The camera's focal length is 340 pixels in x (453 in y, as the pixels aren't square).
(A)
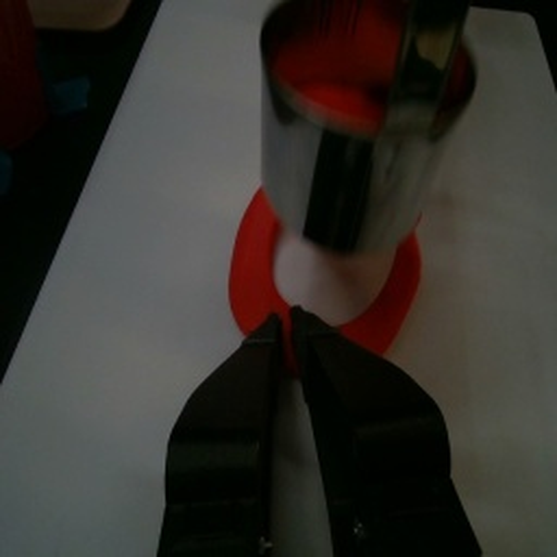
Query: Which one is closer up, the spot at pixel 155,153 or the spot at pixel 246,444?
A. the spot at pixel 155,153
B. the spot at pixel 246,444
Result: B.
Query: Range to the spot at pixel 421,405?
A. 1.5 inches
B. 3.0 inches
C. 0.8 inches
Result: B.
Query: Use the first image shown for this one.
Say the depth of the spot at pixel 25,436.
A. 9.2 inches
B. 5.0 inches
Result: B.
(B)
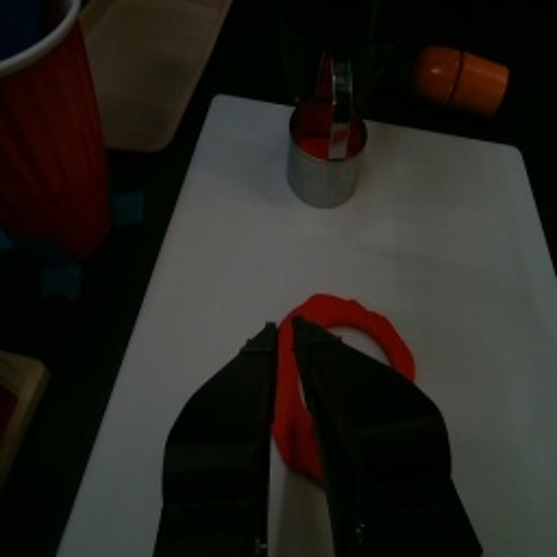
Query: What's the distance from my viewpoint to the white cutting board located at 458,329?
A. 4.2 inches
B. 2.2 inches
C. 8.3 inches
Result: C.
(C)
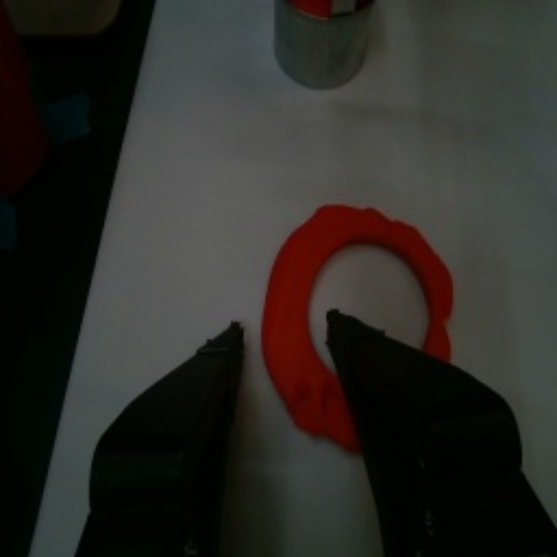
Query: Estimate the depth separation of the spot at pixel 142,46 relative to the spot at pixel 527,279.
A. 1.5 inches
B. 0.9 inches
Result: A.
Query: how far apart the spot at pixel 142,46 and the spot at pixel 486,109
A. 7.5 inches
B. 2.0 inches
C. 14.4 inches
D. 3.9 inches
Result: A.
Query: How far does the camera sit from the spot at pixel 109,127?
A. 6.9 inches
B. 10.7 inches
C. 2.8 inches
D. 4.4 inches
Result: A.
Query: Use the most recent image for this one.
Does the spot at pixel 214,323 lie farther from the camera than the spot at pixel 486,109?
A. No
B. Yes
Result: A.
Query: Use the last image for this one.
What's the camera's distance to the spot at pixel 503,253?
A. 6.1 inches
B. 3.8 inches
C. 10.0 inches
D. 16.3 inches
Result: A.
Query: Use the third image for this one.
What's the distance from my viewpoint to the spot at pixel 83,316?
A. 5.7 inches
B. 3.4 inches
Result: A.
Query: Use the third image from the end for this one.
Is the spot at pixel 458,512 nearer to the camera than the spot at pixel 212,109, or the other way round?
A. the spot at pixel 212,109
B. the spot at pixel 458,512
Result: B.
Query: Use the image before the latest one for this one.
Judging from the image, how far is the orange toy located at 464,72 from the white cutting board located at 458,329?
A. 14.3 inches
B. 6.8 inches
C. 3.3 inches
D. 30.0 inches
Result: B.
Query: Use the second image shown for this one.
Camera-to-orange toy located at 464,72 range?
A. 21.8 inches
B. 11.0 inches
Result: B.
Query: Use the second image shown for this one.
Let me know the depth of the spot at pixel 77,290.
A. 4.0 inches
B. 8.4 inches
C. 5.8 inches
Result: B.
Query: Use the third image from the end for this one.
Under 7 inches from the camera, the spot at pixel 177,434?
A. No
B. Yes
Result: B.
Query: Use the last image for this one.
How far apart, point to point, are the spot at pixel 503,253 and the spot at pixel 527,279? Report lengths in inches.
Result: 0.5 inches
